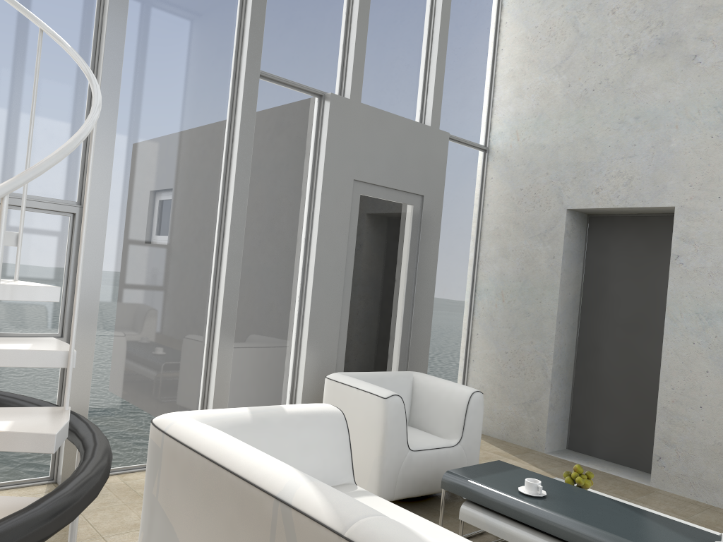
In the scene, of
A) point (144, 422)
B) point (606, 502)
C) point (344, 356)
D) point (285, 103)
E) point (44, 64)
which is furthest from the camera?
point (344, 356)

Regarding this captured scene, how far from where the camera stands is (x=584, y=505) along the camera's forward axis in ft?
9.55

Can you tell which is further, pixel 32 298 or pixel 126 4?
pixel 126 4

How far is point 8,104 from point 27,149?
3.33ft

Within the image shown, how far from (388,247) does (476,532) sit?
243cm

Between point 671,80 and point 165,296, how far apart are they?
405 centimetres

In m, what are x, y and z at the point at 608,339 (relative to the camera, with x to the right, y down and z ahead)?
(2.12, 0.59, 5.36)

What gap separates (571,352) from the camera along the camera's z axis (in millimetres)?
5550

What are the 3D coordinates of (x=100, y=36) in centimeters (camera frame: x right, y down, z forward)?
(-152, -137, 365)

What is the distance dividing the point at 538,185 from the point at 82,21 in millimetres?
3819

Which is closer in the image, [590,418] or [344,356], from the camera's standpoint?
[344,356]

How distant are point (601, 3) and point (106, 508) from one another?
5246mm

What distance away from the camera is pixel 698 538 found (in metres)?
2.63

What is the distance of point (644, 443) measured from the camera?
16.6ft

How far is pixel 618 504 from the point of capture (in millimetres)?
2977

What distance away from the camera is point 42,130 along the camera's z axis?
3502mm

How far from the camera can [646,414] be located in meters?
5.08

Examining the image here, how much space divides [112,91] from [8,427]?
7.68 ft

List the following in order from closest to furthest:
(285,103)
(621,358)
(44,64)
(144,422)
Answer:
1. (44,64)
2. (144,422)
3. (285,103)
4. (621,358)

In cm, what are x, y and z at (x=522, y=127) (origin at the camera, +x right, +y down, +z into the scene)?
(148, -133, 578)

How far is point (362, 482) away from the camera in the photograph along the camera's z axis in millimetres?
3651

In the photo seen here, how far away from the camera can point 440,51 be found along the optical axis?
17.8 ft

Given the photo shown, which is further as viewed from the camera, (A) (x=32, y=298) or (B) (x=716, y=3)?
(B) (x=716, y=3)
